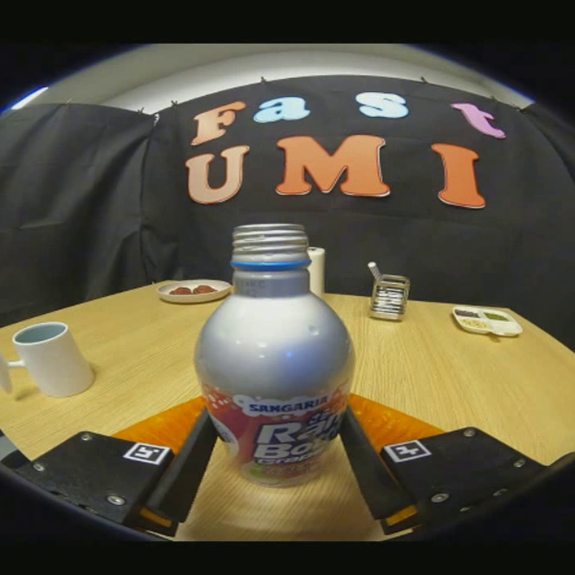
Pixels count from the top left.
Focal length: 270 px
Seen from the camera, the divided white dish lies at a depth of 44.3 centimeters.
Measured across, the silver bottle comes to 6.1 centimeters.
